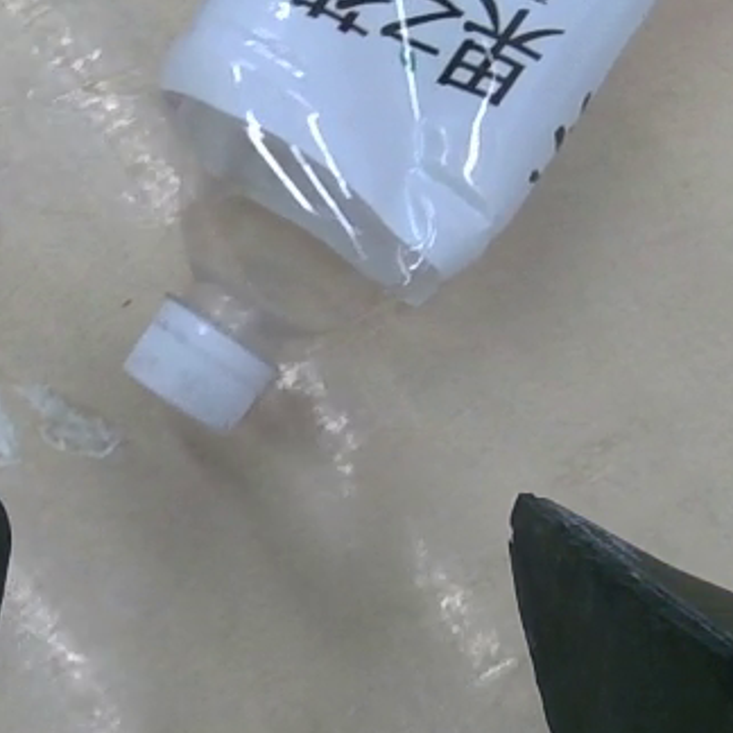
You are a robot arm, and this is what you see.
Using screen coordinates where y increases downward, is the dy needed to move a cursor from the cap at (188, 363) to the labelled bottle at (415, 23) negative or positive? Negative.
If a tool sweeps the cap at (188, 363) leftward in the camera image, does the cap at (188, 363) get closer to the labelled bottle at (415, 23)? No.
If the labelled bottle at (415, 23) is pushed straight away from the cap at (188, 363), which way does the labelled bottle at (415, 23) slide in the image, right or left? Right.
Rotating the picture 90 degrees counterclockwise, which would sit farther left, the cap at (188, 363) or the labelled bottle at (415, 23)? The labelled bottle.
